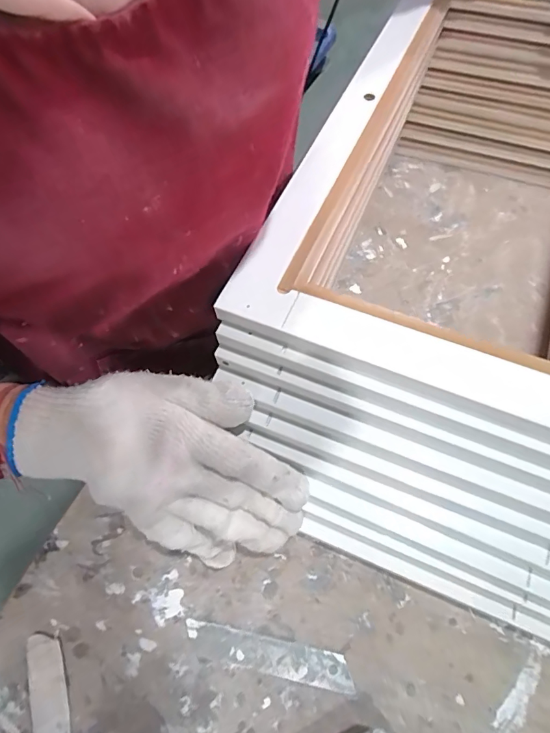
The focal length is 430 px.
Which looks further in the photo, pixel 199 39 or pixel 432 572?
pixel 432 572

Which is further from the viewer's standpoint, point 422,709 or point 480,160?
point 480,160

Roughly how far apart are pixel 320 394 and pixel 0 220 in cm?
16.8

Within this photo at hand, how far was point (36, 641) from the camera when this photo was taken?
0.855 ft

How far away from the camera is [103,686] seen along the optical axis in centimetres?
25.2

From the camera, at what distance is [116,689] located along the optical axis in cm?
25.2

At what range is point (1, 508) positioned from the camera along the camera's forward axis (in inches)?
42.03

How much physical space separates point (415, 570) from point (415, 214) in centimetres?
31.4

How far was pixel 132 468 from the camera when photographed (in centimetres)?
23.4

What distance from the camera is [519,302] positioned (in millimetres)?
360

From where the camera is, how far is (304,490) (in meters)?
0.251

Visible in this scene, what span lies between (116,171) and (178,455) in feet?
0.470

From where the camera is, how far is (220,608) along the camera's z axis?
0.270m

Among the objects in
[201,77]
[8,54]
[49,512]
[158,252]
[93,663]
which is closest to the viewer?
[8,54]

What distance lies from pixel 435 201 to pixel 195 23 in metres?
0.339

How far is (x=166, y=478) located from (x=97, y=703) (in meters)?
0.143

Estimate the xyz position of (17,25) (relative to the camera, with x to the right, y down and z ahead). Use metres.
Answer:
(-0.069, -0.091, 0.114)

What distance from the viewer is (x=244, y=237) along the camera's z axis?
0.838 ft

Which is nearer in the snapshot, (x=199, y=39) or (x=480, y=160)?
(x=199, y=39)

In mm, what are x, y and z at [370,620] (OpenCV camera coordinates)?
(59, 156, 263)

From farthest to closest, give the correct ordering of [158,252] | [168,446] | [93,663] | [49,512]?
1. [49,512]
2. [93,663]
3. [168,446]
4. [158,252]

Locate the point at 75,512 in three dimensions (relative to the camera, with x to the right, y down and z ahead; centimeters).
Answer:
(-13.9, 10.1, 29.8)

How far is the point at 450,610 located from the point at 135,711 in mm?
195
